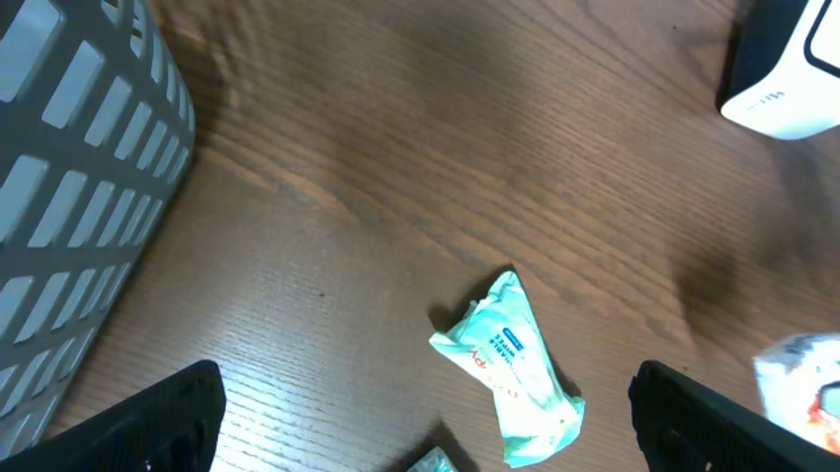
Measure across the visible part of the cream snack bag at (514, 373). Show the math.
True span: about 11.3 cm
Endpoints: (471, 305), (562, 449)
Span in pixels = sqrt((562 - 471)^2 + (449 - 305)^2) = 170 px
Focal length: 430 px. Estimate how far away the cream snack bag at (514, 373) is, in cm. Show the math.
Depth = focal length * true span / span in pixels = 430 * 11.3 / 170 = 28.6 cm
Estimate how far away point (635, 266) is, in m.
0.34
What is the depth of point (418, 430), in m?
0.30
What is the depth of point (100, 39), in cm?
12.1
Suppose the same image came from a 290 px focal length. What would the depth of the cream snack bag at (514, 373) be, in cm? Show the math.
Depth = focal length * true span / span in pixels = 290 * 11.3 / 170 = 19.3 cm
